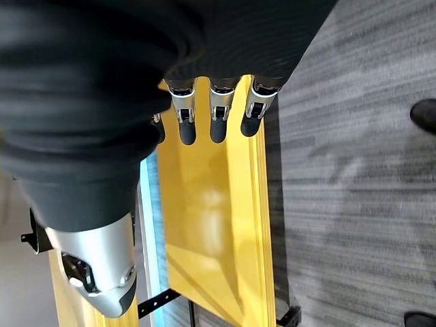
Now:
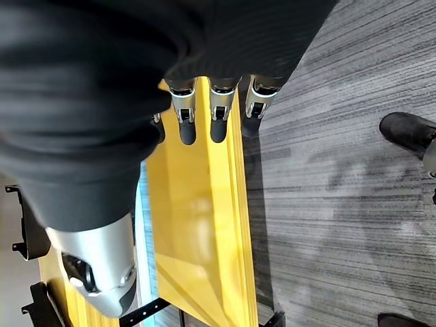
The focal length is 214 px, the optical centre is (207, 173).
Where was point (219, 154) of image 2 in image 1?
[240, 142]
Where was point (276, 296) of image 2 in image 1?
[292, 290]
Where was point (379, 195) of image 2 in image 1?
[413, 188]
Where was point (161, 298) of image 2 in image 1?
[172, 288]
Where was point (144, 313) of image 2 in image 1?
[155, 304]
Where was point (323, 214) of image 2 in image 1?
[349, 208]
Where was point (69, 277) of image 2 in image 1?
on the gripper
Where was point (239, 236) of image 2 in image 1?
[260, 229]
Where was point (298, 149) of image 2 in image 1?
[323, 138]
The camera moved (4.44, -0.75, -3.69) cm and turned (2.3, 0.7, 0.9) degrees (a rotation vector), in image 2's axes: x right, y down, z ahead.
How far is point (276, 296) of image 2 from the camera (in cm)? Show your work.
Match in image 1: (292, 290)
Lens distortion: small
With the camera's turn undone = (292, 290) rotated by (-2.3, -0.7, -0.9) degrees = (293, 299)
Shift in x = 293 - 276 = 17 px
Pixels from centre = 293 - 207 = 86 px
Depth = (focal length * move right - pixels from centre * move ahead) / shift = (214 * 4.44 - 86 * (-3.69)) / 17 = (950.16 - (-317.34)) / 17 = 1267.5 / 17 = 74.6 cm
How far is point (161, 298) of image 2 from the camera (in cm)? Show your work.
Match in image 1: (172, 288)
Lens distortion: small
With the camera's turn undone = (172, 288) rotated by (-2.3, -0.7, -0.9) degrees = (170, 300)
Shift in x = 170 - 161 = 9 px, too small to triangulate
Depth ~ 90.7 cm
